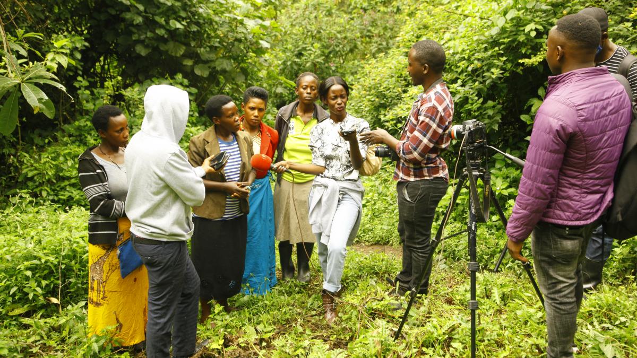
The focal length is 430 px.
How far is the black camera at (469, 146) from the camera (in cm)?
258.4
